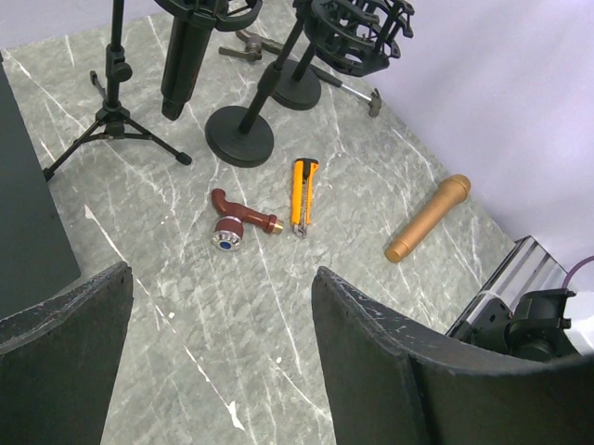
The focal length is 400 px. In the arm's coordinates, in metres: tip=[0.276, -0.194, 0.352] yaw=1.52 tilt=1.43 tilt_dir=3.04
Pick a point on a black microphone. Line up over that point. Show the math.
Black microphone: at (194, 18)
Spot straight below the gripper: (135, 392)
Offset right in the image ≈ -0.016 m (measured parallel to the ground, though from here the point appears right of the landing spot)
Offset up in the image ≈ 0.204 m
Image right, in the arm's axes = (cos(yaw), sin(yaw)) = (cos(1.52), sin(1.52)) = (0.051, 0.999)
Image up, in the arm's axes = (-sin(yaw), cos(yaw)) = (-0.999, 0.051)
Move = offset right × image right + offset up × image up = -0.016 × (0.051, 0.999) + 0.204 × (-0.999, 0.051) = (-0.205, -0.006) m
New position = tip + move = (0.276, -0.194) + (-0.205, -0.006) = (0.071, -0.200) m
Distance to move = √((-0.205)² + (-0.006)²) = 0.205 m
Lined up to begin with (within 0.02 m)? 0.205 ≥ 0.02, so no
